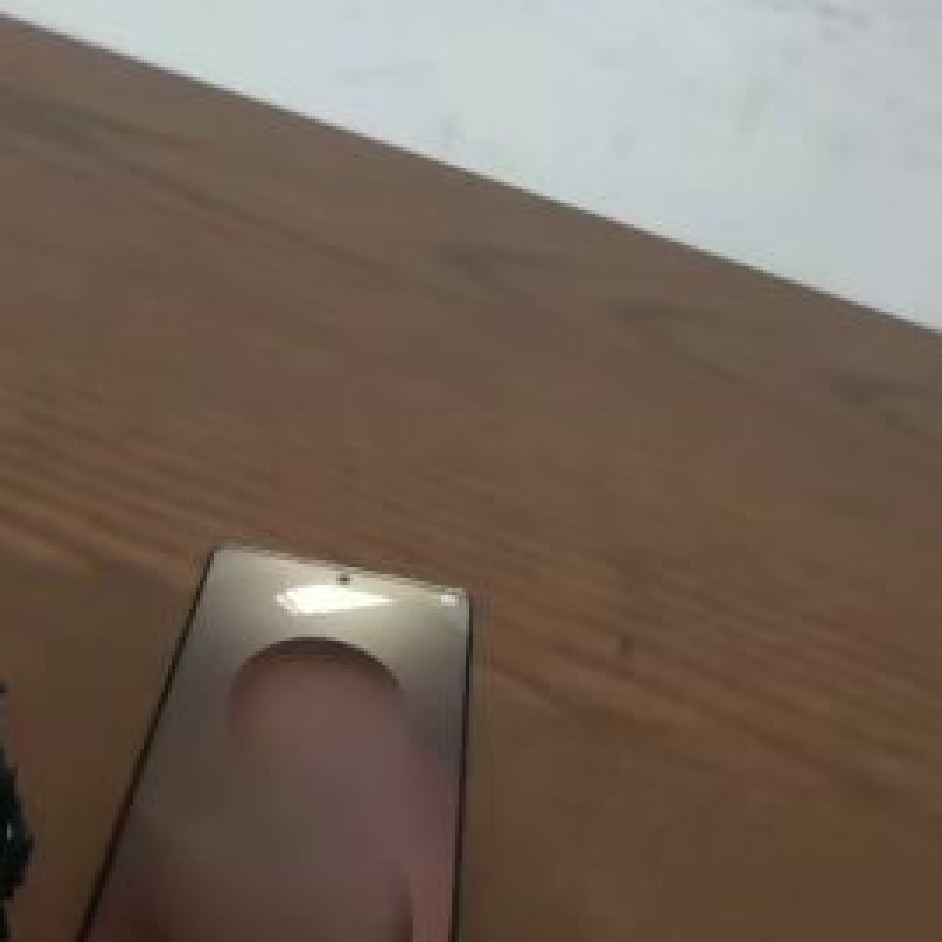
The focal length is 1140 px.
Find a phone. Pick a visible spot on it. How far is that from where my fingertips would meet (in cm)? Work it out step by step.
Where the fingertips would meet: at (548, 775), depth: about 9.5 cm
Phone: at (274, 898), depth: about 24.6 cm
Ahead = object depth - fingertip depth = 24.6 - 9.5 = 15.1 cm
Right of the fingertips: about -6.1 cm
Down from the fingertips: about 8.0 cm
Total distance = sqrt(ahead^2 + right^2 + down^2) = sqrt(15.1^2 + (-6.1)^2 + 8.0^2) = 18.1 cm
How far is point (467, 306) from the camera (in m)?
0.49
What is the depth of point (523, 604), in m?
0.35
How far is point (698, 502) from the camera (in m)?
0.43
